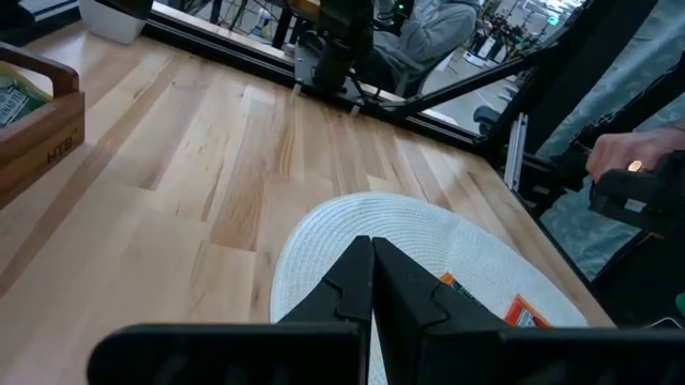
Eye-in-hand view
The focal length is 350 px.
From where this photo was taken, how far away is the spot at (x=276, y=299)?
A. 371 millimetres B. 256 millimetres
B. 256 millimetres
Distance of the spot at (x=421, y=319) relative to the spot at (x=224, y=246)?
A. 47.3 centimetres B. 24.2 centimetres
B. 24.2 centimetres
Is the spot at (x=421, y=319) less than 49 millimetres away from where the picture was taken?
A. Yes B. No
B. No
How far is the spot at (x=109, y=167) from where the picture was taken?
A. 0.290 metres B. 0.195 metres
A. 0.290 metres
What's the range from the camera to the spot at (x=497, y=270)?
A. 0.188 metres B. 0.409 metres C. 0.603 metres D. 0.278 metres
B. 0.409 metres
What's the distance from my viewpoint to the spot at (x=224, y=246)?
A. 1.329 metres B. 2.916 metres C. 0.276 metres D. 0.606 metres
C. 0.276 metres
